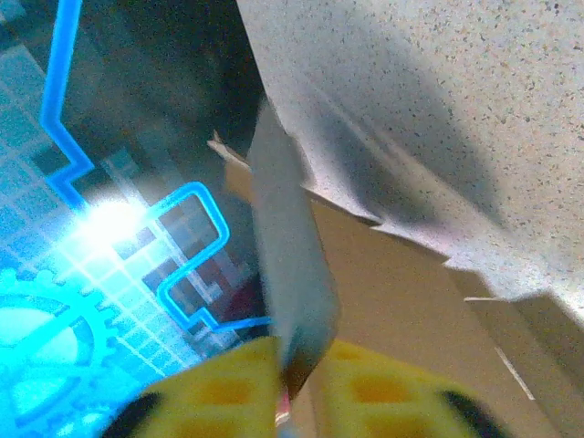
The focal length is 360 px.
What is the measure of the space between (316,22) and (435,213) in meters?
0.24

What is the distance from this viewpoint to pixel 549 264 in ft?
1.06

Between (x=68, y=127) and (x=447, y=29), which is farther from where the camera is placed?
(x=68, y=127)

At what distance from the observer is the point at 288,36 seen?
39.8 cm

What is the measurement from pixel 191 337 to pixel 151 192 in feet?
0.95

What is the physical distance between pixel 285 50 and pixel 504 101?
25.4 cm

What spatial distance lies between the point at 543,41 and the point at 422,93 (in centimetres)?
10.0

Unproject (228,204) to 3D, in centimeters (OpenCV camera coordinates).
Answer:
(-10.1, -2.8, 55.7)

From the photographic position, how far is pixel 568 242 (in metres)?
0.29

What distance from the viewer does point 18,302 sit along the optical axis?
420 mm

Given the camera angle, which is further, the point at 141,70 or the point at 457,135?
the point at 141,70

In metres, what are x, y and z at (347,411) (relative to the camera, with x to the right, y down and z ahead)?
(0.009, 0.032, 0.060)

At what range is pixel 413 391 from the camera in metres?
0.07

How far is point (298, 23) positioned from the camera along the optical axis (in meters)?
0.37

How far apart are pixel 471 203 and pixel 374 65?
0.536ft

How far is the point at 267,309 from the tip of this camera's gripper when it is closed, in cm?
66.1

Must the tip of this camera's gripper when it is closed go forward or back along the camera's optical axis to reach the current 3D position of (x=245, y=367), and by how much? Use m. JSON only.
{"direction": "back", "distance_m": 0.019}

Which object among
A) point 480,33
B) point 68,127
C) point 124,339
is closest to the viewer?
point 480,33

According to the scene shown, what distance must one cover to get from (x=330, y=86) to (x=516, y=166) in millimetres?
207

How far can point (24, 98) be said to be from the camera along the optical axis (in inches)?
13.50

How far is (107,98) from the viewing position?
1.276 ft

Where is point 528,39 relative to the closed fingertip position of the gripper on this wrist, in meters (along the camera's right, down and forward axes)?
(0.150, -0.152, 0.135)

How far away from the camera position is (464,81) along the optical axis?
277mm

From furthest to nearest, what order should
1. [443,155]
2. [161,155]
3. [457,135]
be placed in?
[161,155] → [443,155] → [457,135]

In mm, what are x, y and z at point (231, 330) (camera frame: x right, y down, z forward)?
(-120, 209, 690)

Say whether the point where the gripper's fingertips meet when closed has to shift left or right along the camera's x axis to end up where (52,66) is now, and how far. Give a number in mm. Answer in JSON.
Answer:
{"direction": "left", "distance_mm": 238}

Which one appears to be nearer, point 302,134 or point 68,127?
point 68,127
